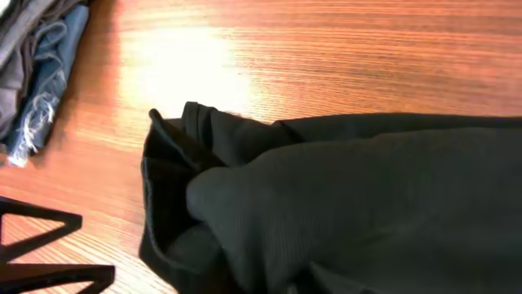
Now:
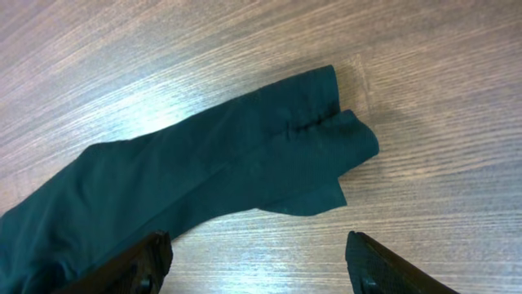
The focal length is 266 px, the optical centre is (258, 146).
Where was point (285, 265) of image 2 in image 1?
out of view
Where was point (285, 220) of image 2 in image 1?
out of view
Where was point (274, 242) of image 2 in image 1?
out of view
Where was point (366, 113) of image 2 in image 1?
out of view
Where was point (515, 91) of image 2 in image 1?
out of view
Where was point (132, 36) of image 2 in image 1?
out of view
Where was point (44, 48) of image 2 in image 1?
out of view
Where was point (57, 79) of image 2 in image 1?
out of view
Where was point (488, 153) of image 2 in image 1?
out of view
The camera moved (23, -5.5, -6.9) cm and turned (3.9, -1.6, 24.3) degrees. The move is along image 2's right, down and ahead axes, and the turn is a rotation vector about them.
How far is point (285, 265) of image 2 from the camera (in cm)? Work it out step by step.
In image 1: out of view, so can't triangulate
Depth by eye ≈ 23.4 cm
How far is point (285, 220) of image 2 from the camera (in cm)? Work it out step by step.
In image 1: out of view, so can't triangulate
Depth by eye ≈ 23.1 cm
